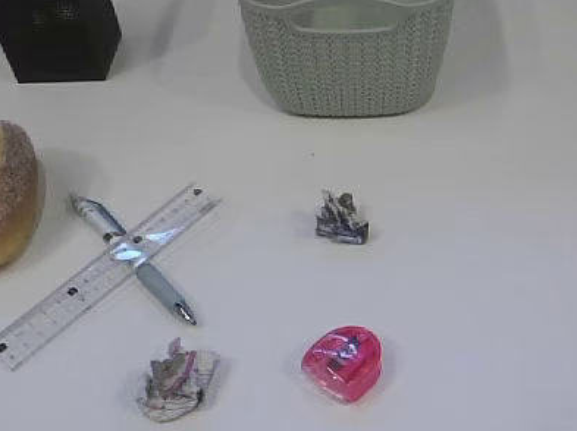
- how wide would u say the pink sharpener at <344, 362> is
Options: 6.6 centimeters | 3.9 centimeters
- 3.9 centimeters
- distance from camera to the pink sharpener at <344, 362>?
Options: 38.1 centimeters | 17.7 centimeters | 26.0 centimeters
- 38.1 centimeters
